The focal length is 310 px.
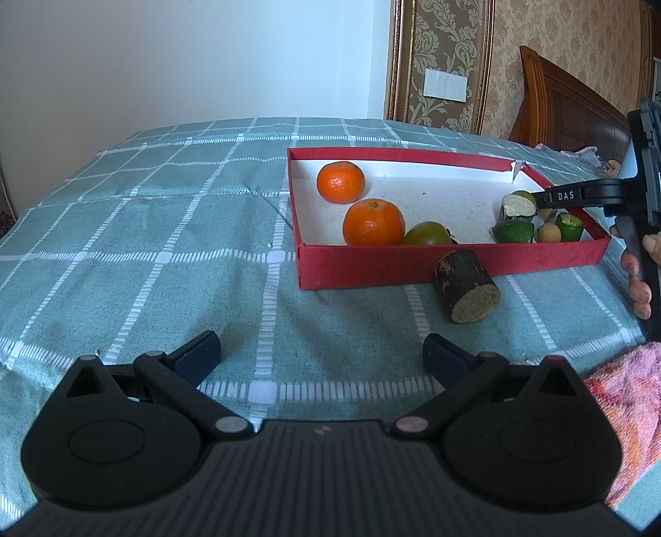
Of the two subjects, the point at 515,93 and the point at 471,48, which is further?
the point at 515,93

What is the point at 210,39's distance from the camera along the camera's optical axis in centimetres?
60.7

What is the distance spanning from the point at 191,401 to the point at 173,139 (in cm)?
51.0

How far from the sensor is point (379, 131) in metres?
0.520

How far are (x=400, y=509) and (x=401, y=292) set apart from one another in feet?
0.526

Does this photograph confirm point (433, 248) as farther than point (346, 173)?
No

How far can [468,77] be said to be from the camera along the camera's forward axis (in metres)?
0.784

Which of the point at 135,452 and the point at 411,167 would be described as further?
the point at 411,167

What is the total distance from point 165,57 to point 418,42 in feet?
2.260

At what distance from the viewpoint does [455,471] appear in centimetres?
4.3

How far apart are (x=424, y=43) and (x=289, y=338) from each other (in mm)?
897

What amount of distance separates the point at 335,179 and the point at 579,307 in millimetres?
236

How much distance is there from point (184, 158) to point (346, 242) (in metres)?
0.310

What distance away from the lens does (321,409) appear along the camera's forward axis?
0.417 ft

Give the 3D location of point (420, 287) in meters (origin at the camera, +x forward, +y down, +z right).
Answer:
(0.196, 0.017, 0.064)

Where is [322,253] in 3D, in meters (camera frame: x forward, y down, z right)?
(0.170, -0.004, 0.000)

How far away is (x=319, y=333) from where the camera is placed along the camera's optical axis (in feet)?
0.534

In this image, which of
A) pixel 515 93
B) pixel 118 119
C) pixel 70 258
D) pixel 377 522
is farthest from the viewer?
pixel 515 93

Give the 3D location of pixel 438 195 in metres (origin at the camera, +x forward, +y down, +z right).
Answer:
(0.307, -0.070, 0.123)

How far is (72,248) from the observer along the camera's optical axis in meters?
0.214

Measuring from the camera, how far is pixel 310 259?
0.172m

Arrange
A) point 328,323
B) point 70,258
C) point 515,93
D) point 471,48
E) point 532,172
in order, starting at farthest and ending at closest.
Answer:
1. point 515,93
2. point 471,48
3. point 532,172
4. point 70,258
5. point 328,323

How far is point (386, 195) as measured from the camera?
29.7cm
